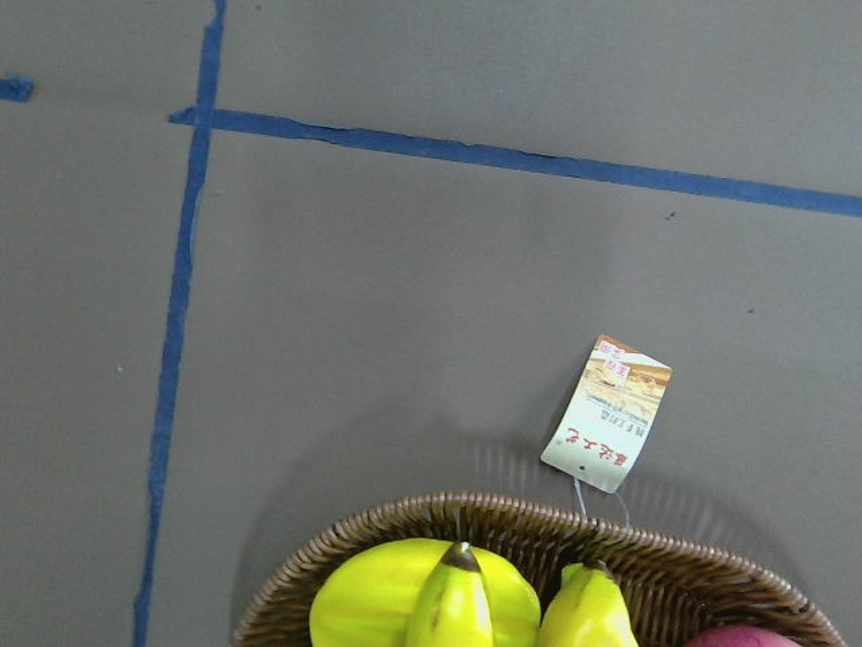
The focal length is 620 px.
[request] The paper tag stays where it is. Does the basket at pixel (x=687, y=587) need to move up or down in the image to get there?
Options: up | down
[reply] up
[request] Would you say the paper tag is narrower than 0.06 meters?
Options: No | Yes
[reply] Yes
